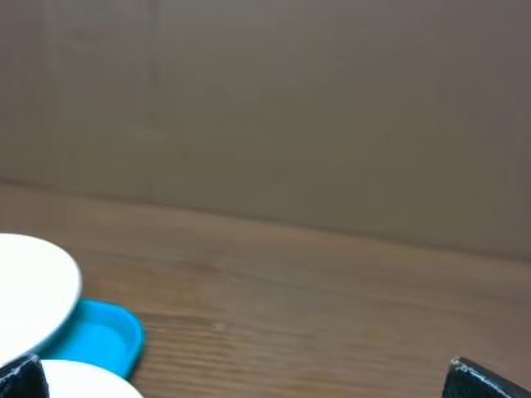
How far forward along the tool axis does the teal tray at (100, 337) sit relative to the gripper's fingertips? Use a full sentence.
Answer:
The approach depth from the fingertips to the teal tray at (100, 337) is about 21.5cm.
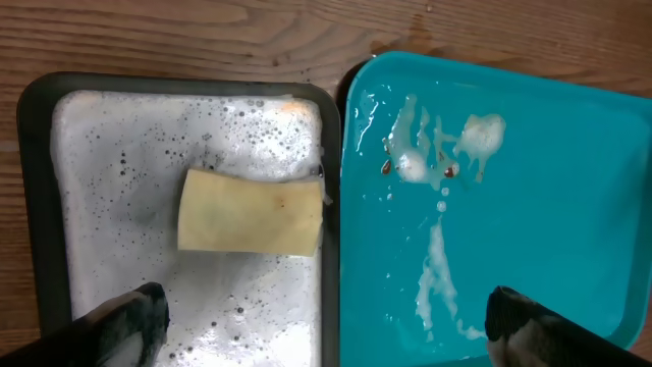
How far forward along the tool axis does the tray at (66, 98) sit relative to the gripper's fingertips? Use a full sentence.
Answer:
The approach depth from the fingertips to the tray at (66, 98) is about 13.2cm.
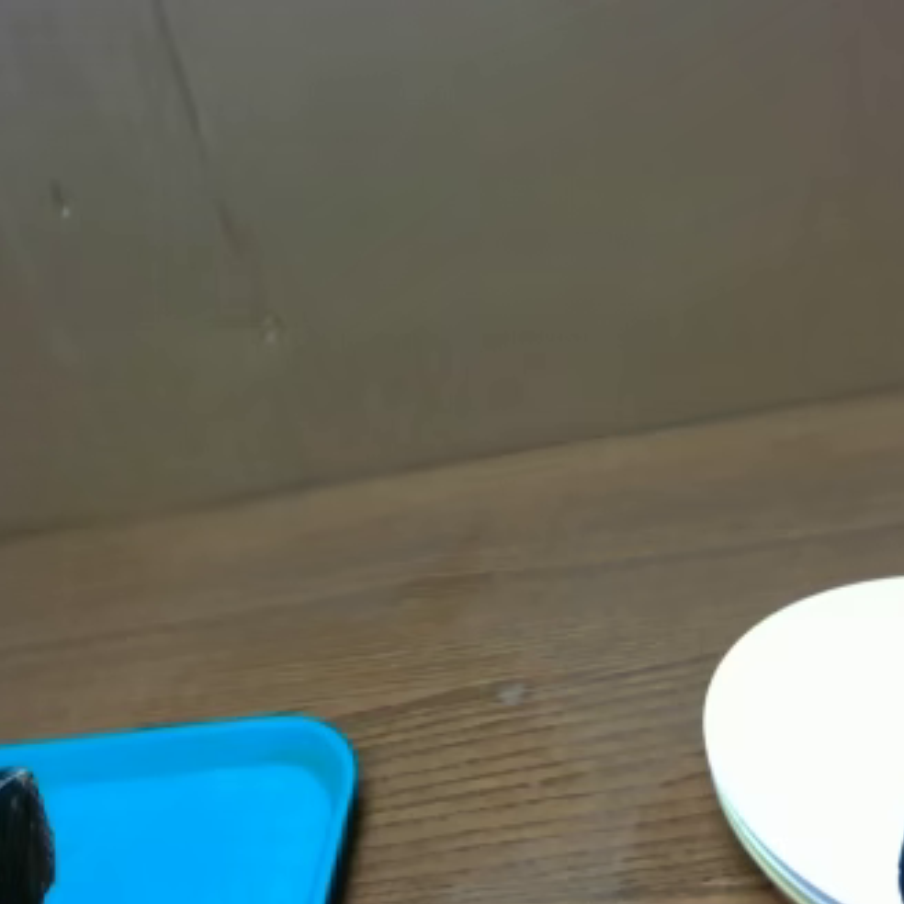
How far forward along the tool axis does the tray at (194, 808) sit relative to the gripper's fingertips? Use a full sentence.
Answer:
The approach depth from the fingertips to the tray at (194, 808) is about 20.9cm.
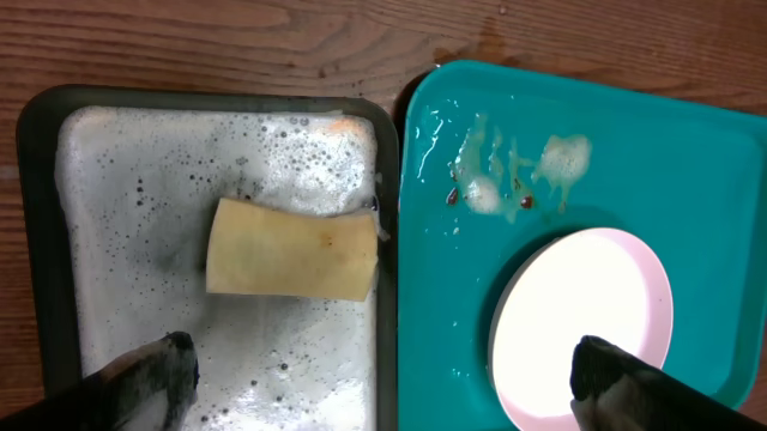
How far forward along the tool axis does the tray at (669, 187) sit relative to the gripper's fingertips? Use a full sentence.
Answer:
The approach depth from the fingertips to the tray at (669, 187) is about 26.0cm.
